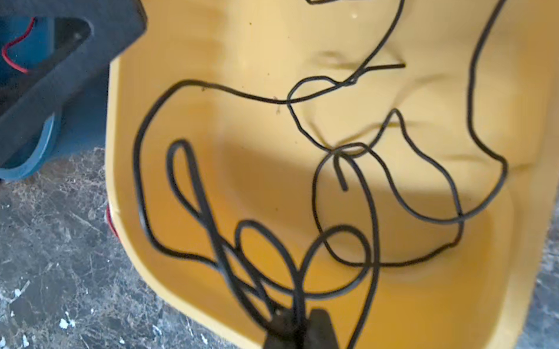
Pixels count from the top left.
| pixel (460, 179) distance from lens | 6.4 in. |
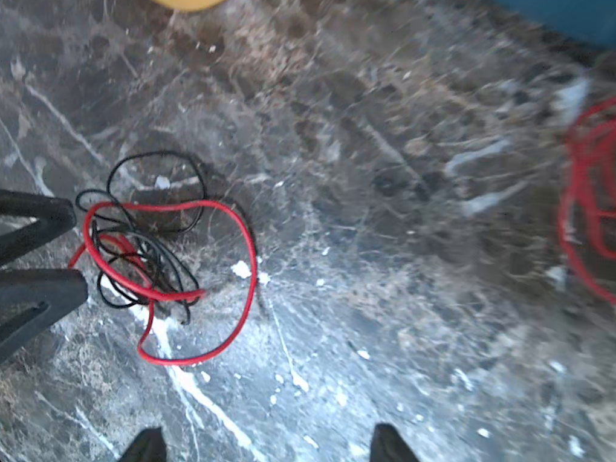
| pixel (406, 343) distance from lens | 6.9 in. |
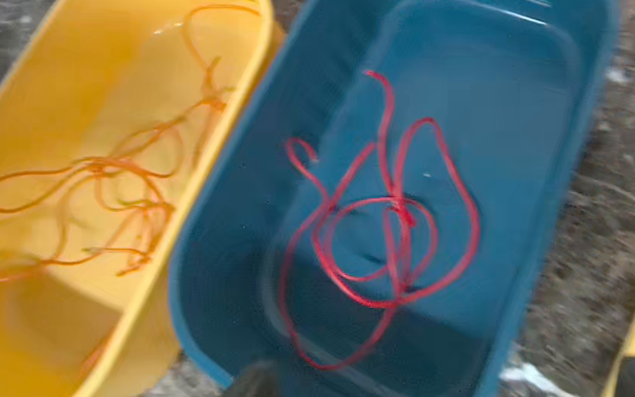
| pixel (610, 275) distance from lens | 9.5 in. |
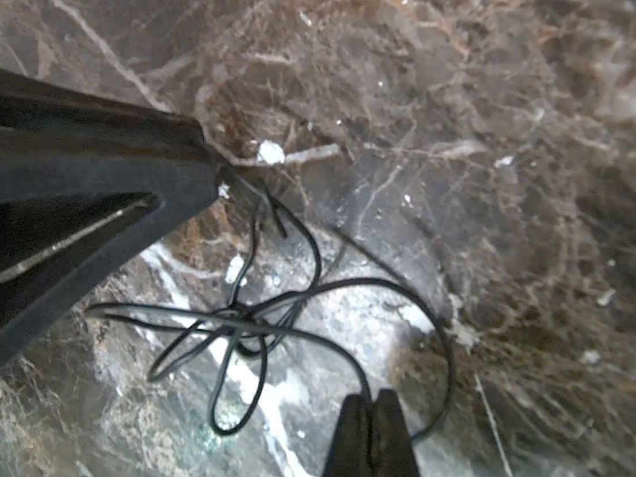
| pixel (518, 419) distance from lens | 3.7 in. |
